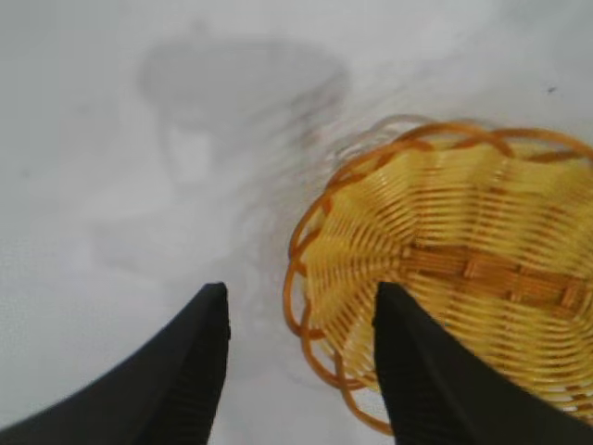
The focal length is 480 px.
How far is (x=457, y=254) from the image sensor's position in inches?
7.45

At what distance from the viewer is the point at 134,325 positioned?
9.12 inches

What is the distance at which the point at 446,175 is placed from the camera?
17.8 centimetres

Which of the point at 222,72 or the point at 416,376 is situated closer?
the point at 416,376

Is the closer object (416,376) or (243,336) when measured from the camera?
(416,376)

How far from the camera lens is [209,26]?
206mm

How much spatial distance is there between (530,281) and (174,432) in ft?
0.515

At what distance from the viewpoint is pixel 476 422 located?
0.066 meters

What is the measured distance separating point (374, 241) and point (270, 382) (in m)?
0.096

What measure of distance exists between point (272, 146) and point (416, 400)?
0.471ft

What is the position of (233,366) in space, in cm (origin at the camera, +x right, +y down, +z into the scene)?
(-3.4, 7.6, 23.3)

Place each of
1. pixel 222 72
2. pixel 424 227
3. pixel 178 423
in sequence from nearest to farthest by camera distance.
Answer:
pixel 178 423
pixel 424 227
pixel 222 72

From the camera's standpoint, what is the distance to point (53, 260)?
0.748 ft

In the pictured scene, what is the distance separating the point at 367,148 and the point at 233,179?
61mm

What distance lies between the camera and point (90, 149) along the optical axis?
218mm

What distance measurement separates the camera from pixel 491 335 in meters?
0.194

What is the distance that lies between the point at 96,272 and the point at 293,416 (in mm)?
118

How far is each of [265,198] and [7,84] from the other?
0.409 ft

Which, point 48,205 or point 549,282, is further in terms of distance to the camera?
point 48,205

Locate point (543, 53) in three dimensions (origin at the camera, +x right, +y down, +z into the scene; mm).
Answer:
(100, -65, 201)

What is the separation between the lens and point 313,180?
215mm

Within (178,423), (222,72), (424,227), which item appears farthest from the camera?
(222,72)

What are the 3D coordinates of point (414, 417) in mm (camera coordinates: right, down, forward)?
(21, 39, 90)
